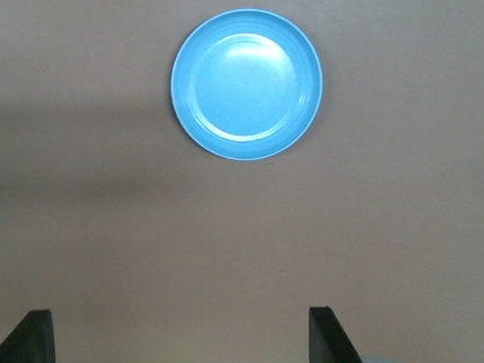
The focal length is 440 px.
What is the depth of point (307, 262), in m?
0.653
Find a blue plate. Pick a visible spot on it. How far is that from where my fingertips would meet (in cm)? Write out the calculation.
Where the fingertips would meet: pixel (182, 314), depth ≈ 16.4 cm
Blue plate: pixel (247, 76), depth ≈ 58.1 cm
Ahead = object depth - fingertip depth = 58.1 - 16.4 = 41.7 cm
Right of the fingertips ≈ 5.9 cm
Down from the fingertips ≈ -16.6 cm
Distance = √(ahead² + right² + down²) = √(41.7² + 5.9² + (-16.6)²) = 45.3 cm
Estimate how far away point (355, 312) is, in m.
0.674
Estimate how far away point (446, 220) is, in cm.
63.7
